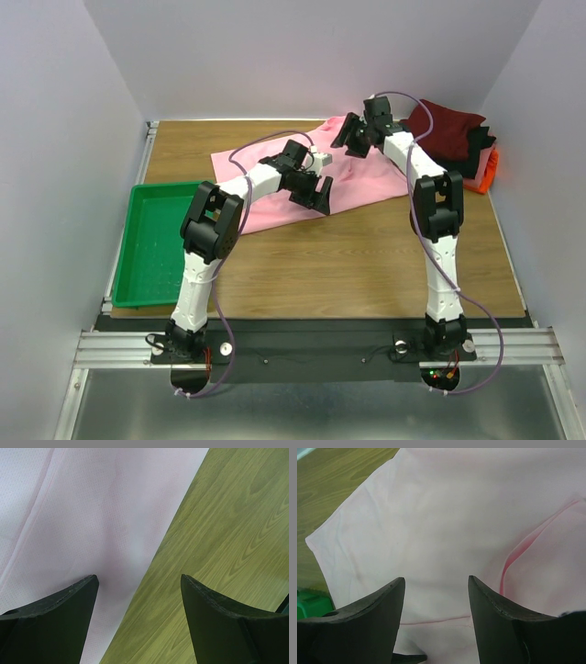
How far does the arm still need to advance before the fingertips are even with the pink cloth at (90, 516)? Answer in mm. 31
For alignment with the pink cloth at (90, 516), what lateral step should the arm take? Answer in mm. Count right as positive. -37
